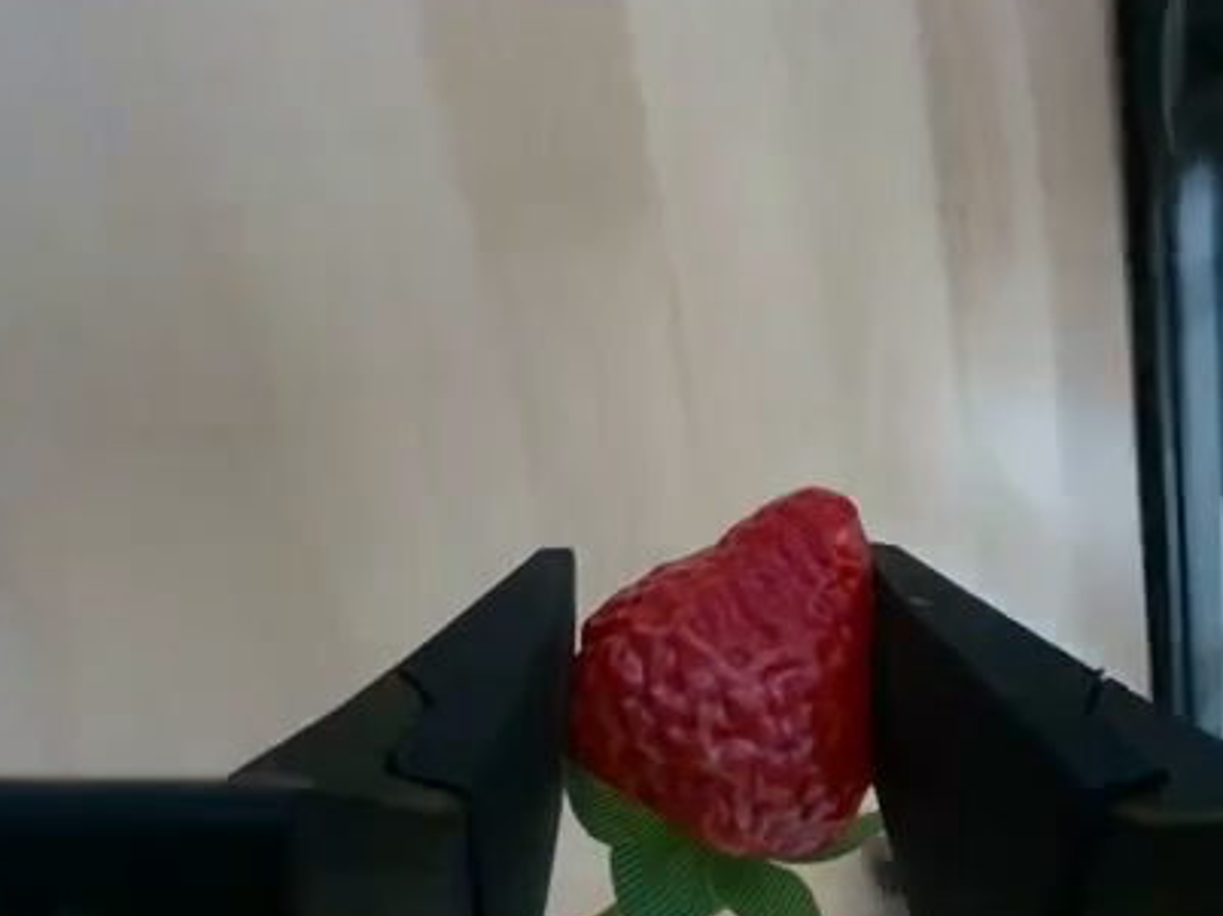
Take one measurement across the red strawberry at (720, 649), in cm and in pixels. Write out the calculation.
Physical size ≈ 2.8 cm
Endpoints: (717, 846), (723, 539)
Size in the image = √((723 - 717)² + (846 - 539)²) = 307 px
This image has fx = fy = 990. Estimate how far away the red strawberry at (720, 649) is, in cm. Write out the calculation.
Depth = focal length × physical size / size in the image = 990 × 2.8 / 307 = 9.0 cm
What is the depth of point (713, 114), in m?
0.211
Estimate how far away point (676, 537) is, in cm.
21.9
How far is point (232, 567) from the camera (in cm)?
16.8
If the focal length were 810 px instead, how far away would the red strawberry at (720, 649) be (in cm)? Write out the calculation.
Depth = focal length × physical size / size in the image = 810 × 2.8 / 307 = 7.4 cm
